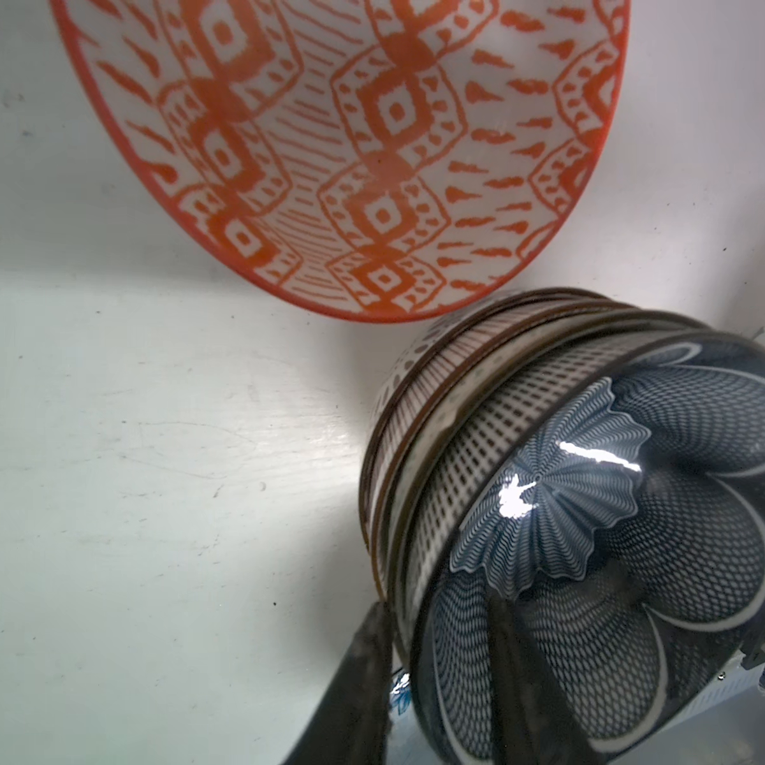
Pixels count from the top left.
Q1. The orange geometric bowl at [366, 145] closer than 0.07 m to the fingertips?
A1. no

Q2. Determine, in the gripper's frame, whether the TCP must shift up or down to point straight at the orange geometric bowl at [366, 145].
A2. up

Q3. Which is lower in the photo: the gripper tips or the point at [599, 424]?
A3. the gripper tips

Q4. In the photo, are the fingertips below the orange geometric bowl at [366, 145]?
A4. yes

